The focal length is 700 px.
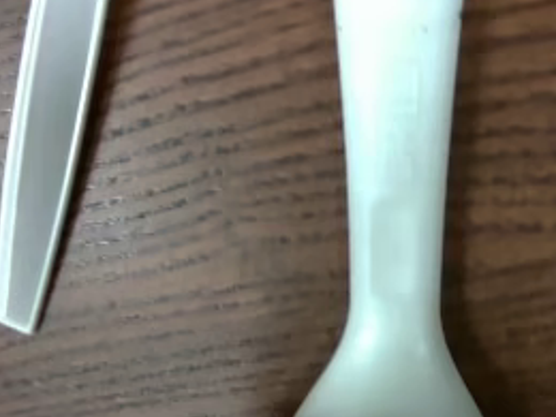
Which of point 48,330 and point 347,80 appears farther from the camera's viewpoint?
point 48,330

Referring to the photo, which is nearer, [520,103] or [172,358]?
[520,103]

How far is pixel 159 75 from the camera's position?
0.102 meters

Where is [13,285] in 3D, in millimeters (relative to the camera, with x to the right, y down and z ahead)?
(-41, 12, 116)

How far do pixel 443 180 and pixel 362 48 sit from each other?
2.0 cm

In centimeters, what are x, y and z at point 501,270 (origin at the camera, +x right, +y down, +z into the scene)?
(3.0, 0.8, 9.0)

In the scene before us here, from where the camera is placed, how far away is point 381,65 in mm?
85

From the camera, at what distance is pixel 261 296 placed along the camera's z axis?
10.2 centimetres

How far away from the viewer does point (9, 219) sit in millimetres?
114

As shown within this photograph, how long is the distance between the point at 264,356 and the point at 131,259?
25mm

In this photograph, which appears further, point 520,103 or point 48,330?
point 48,330

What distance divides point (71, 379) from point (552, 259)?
0.077 metres

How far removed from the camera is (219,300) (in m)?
0.104

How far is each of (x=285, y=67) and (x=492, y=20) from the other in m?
0.028

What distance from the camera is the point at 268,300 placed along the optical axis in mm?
102

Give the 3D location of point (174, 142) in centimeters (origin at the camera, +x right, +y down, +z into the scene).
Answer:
(-1.4, -0.9, 10.3)

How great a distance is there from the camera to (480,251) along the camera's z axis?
90 millimetres

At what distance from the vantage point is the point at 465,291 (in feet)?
0.301

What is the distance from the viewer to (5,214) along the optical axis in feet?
0.373

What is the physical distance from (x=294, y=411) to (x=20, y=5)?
2.81 inches

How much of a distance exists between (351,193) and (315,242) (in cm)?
1.1
